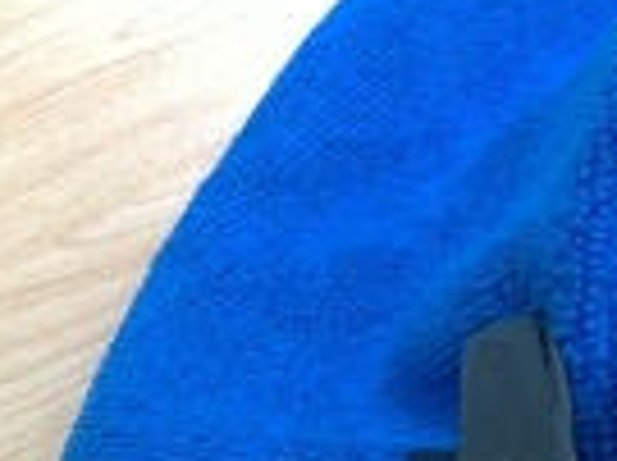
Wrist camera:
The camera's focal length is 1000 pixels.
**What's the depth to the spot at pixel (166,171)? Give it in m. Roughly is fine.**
The spot at pixel (166,171) sits about 0.21 metres away.

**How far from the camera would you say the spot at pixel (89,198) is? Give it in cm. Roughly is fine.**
21 centimetres, roughly.

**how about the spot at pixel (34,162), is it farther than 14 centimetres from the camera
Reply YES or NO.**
YES

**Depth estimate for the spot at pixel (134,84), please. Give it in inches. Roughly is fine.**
The depth is 9 inches.

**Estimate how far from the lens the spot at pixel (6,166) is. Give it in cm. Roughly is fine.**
It's 22 centimetres away.

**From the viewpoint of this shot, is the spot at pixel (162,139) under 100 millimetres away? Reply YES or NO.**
NO

